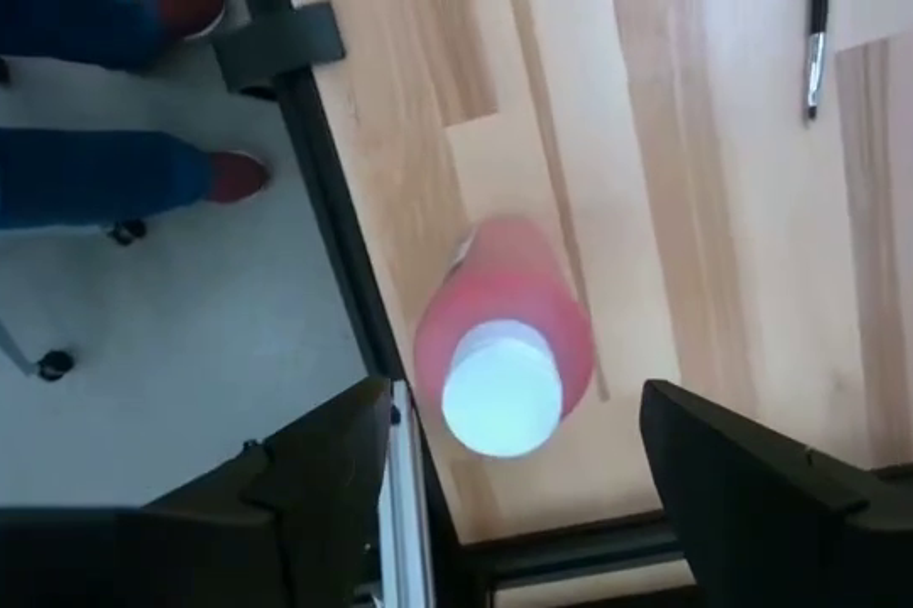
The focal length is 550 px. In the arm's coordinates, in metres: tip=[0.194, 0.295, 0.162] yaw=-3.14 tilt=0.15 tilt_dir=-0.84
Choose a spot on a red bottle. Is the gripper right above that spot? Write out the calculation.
Red bottle: pixel (504, 335)
Spot straight below the gripper: (519, 375)
Gap right in the image ≈ -0.004 m
Gap up in the image ≈ 0.007 m
Image right, in the arm's axes = (cos(yaw), sin(yaw)) = (cos(-3.14), sin(-3.14)) = (-1.000, -0.002)
Image up, in the arm's axes = (-sin(yaw), cos(yaw)) = (0.002, -1.000)
Move = gap right · image right + gap up · image up = -0.004 · (-1.000, -0.002) + 0.007 · (0.002, -1.000) = (0.004, -0.007) m
Goal = tip + move = (0.194, 0.295) + (0.004, -0.007) = (0.198, 0.288) m
Length of the move = √(0.004² + (-0.007)²) = 0.008 m
Lined up (within 0.02 m)? 0.008 < 0.02, so yes
